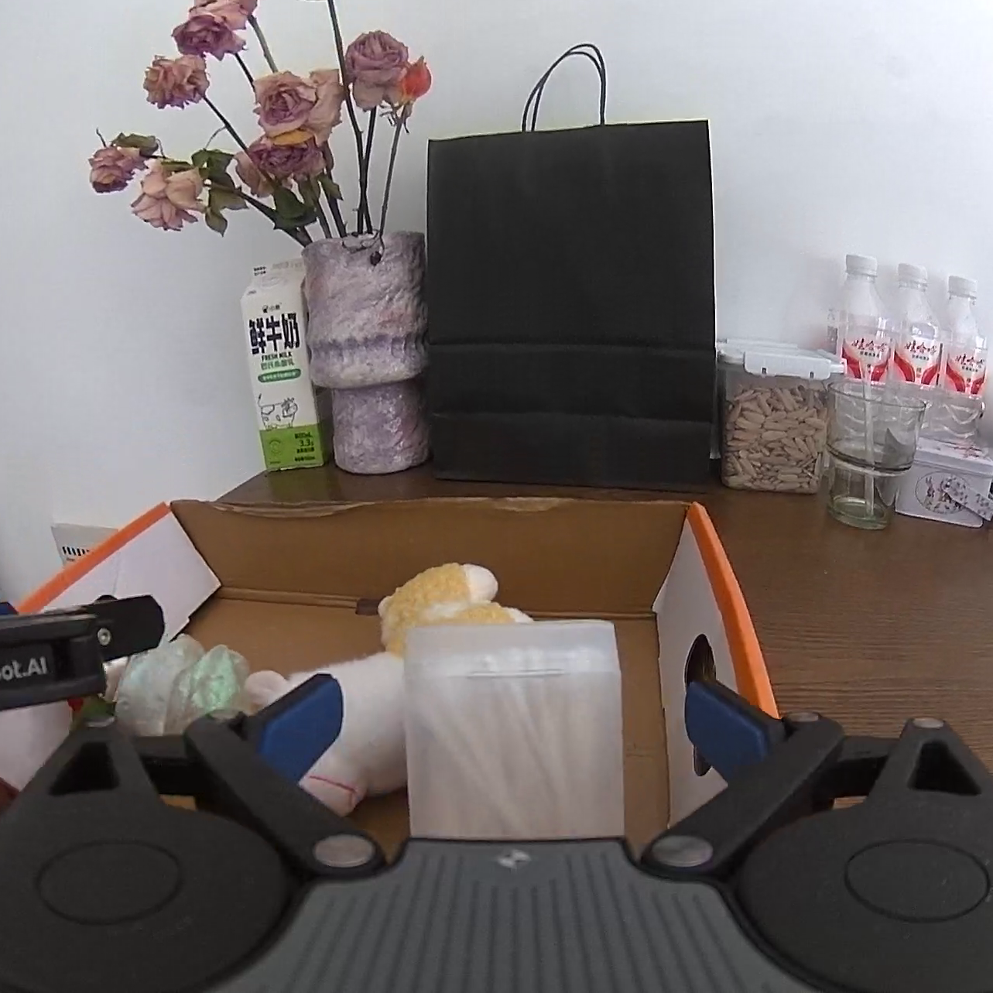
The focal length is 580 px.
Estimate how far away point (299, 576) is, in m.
0.339
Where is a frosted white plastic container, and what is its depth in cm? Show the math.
Location: (512, 711)
Opposite edges: (406, 735), (621, 727)
Size in pixels = sqrt((621 - 406)**2 + (735 - 727)**2) = 215 px
True size ~ 6.4 cm
Distance = focal length * true size / size in pixels = 580 * 6.4 / 215 = 17.3 cm
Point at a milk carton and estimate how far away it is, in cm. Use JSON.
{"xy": [292, 418], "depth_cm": 58.5}
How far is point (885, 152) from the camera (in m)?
0.387
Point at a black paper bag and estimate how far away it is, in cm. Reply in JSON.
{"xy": [573, 358], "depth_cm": 47.2}
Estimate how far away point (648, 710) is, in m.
0.250
